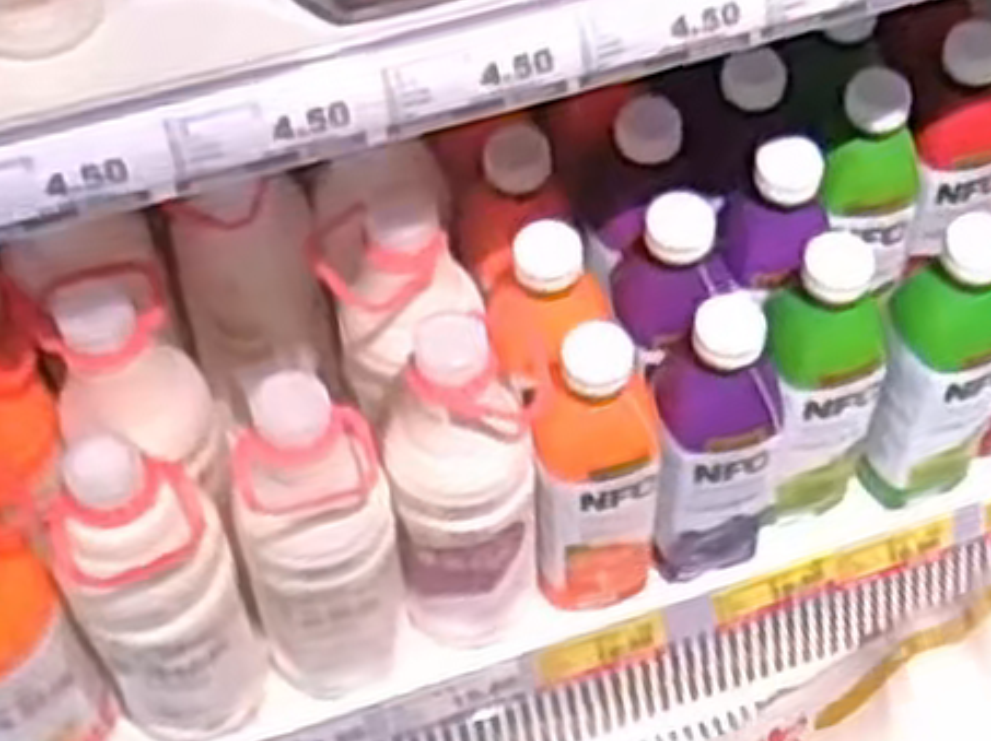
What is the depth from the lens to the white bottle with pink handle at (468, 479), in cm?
101.6
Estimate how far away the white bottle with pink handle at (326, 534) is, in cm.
100.1
